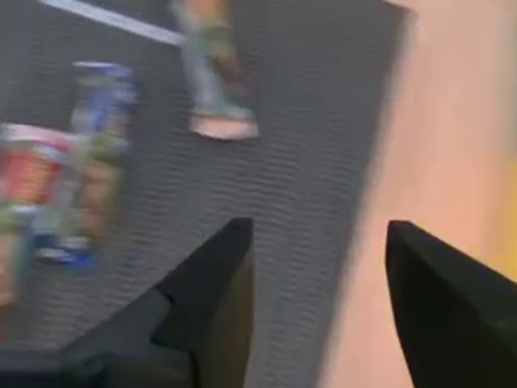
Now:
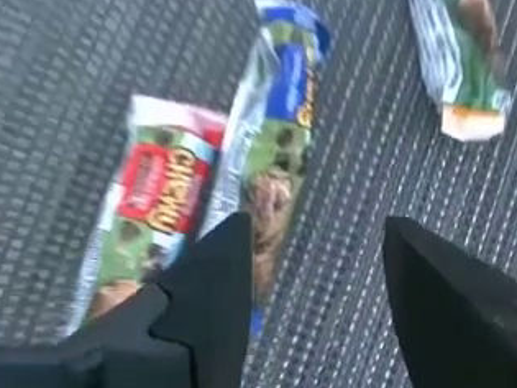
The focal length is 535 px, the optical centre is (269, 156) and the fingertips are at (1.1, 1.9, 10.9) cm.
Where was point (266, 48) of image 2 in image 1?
[90, 91]
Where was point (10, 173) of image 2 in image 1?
out of view
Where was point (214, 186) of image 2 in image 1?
[63, 176]
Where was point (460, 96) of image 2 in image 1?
[214, 111]
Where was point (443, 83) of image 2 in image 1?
[202, 103]
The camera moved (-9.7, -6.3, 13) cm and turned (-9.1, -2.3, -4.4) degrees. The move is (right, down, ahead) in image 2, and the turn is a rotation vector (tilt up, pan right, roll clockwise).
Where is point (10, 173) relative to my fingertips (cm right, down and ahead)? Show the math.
Match in image 1: out of view, so can't triangulate
Estimated depth ≈ 21.7 cm
Right of the camera = (x − centre x) × depth ÷ focal length = (10 − 269) × 21.7 ÷ 535 = -10.5 cm
Down from the camera = (y − centre y) × depth ÷ focal length = (173 − 156) × 21.7 ÷ 535 = 0.7 cm
From the fingertips = (right, down, depth) − fingertips = (-10.5, 0.7, 21.7) − (1.1, 1.9, 10.9) = (-11.6, -1.2, 10.8) cm
If I closed now, would that point be between the fingertips? no
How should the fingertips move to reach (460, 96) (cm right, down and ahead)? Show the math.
Match in image 1: (214, 111)
Lens distortion: small
Without the rotation = (214, 111) rotated by (9.1, 2.3, 4.4) degrees = (241, 20)
Parallax in x = 241 − 460 = -219 px
Pixels from centre = 241 − 269 = -28 px
Depth = (focal length × move right − pixels from centre × move ahead) ÷ parallax = (535 × (-9.7) − (-28) × 13) ÷ (-219) = (-5189.5 − (-364)) ÷ (-219) = -4825.5 ÷ (-219) = 22.0 cm
Right of the camera = (x − centre x) × depth ÷ focal length = (460 − 269) × 22.0 ÷ 535 = 7.9 cm
Down from the camera = (y − centre y) × depth ÷ focal length = (96 − 156) × 22.0 ÷ 535 = -2.5 cm
From the fingertips = (right, down, depth) − fingertips = (7.9, -2.5, 22.0) − (1.1, 1.9, 10.9) = (6.8, -4.4, 11.1) cm
If I closed now, would that point be between the fingertips? no
